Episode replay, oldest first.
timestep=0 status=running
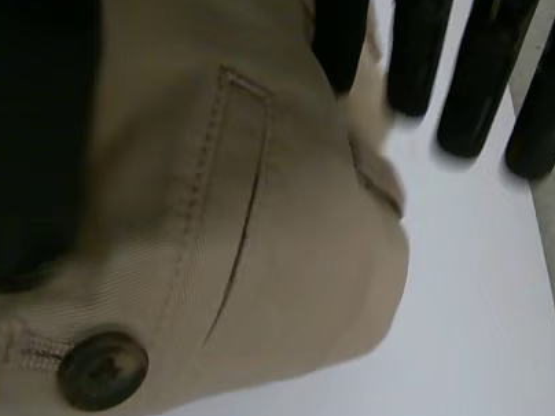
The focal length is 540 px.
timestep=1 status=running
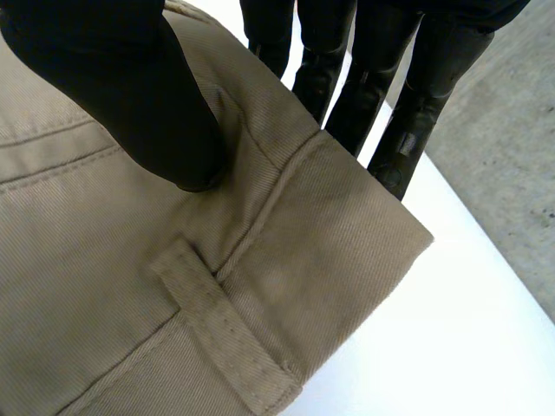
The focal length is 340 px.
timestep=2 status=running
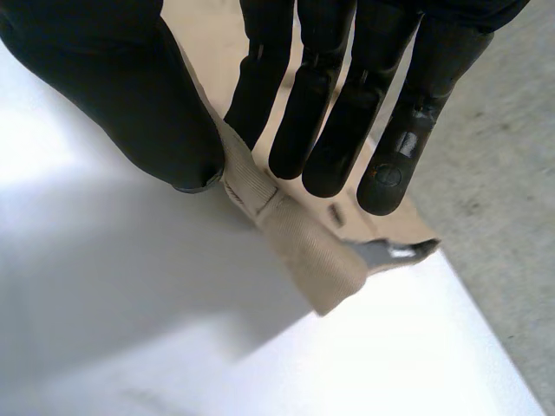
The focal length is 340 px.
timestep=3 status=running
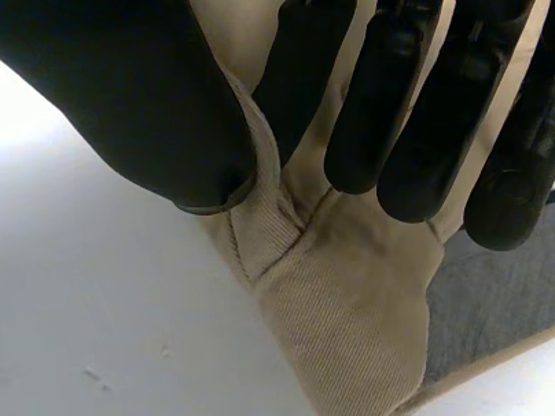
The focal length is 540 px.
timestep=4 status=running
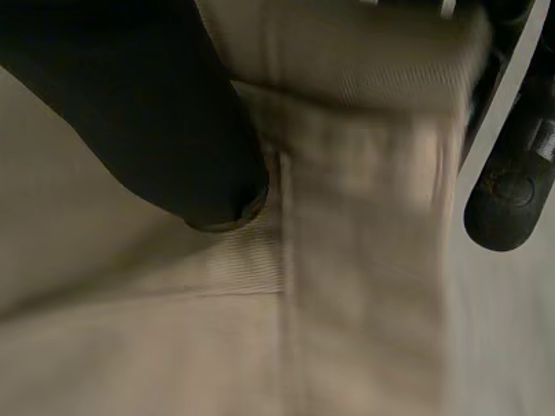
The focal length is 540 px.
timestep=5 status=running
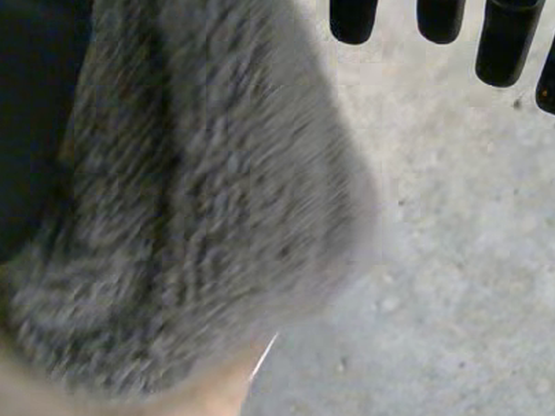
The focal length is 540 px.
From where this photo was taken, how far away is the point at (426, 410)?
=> The depth is 23.3 in.
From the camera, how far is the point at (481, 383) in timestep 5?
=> The point at (481, 383) in timestep 5 sits about 22.3 in away.
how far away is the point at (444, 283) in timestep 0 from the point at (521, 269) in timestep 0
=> I get 6.4 in.
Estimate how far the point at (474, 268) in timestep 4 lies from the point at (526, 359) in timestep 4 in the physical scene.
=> Around 4.4 in.
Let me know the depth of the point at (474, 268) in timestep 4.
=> Roughly 23.1 in.
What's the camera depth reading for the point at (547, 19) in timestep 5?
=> Roughly 18.4 in.
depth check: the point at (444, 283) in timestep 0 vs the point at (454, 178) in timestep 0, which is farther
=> The point at (454, 178) in timestep 0 sits farther back.
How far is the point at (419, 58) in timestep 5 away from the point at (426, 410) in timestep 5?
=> Just about 15.1 in.
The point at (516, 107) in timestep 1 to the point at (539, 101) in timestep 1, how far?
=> I get 1.0 in.
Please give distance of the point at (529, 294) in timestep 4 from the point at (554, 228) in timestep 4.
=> Looks like 3.0 in.
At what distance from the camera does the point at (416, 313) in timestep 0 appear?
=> Around 11.8 in.
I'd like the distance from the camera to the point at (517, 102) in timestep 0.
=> 22.2 in.
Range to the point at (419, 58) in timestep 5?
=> It's 20.0 in away.
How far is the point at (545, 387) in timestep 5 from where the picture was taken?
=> Roughly 21.6 in.
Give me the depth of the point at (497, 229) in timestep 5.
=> The point at (497, 229) in timestep 5 sits about 20.6 in away.
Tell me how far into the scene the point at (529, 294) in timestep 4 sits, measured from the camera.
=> Around 21.8 in.
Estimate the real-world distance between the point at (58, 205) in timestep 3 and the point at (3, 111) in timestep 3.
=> It's about 1.4 in.
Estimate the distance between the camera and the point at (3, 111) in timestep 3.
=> It's about 7.3 in away.
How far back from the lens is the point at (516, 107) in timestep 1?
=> About 17.9 in from the camera.
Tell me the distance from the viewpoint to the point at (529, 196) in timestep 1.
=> The depth is 17.8 in.
